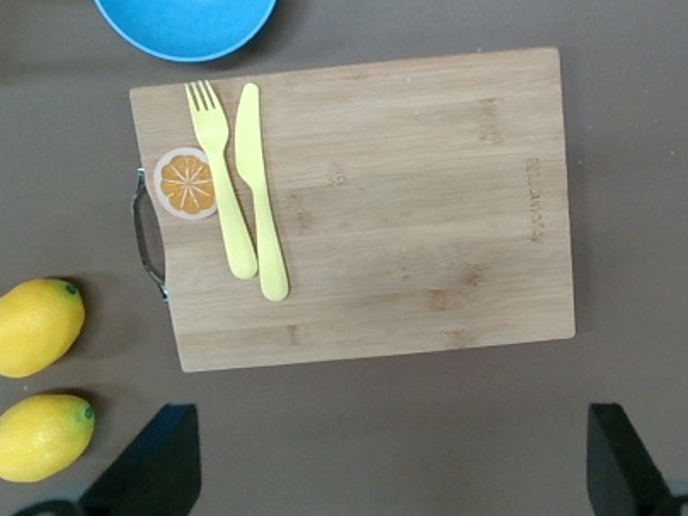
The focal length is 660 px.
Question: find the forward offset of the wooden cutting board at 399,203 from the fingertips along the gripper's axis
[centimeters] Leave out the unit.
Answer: 35.8

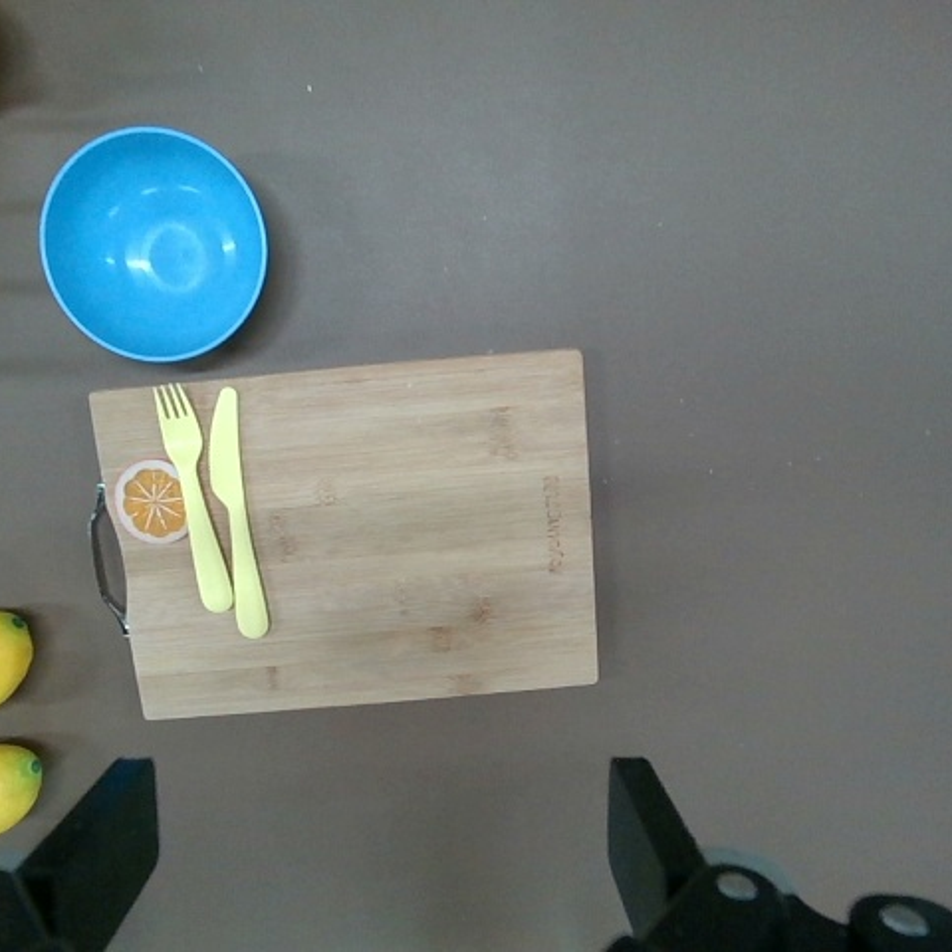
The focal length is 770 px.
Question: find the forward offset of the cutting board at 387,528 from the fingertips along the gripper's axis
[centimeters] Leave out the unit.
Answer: 36.5

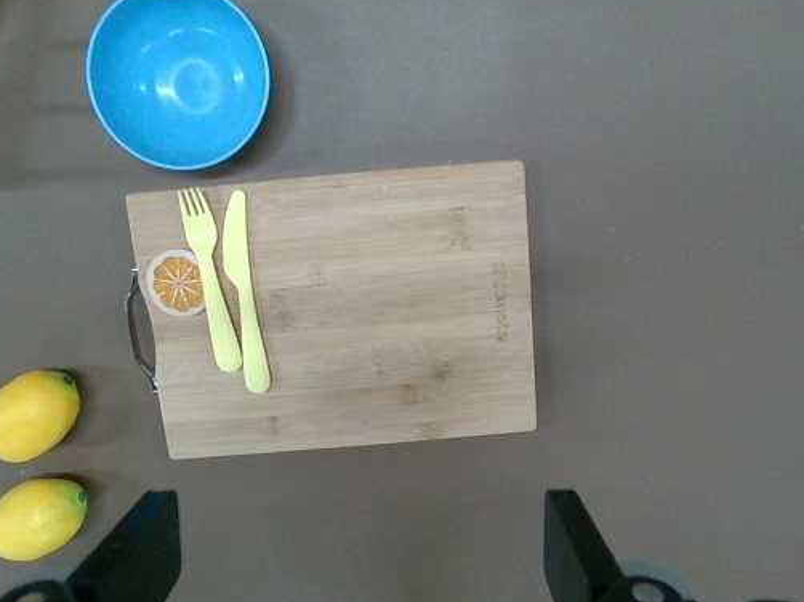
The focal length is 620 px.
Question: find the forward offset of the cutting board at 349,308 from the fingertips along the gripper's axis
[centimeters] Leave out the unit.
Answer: 36.5

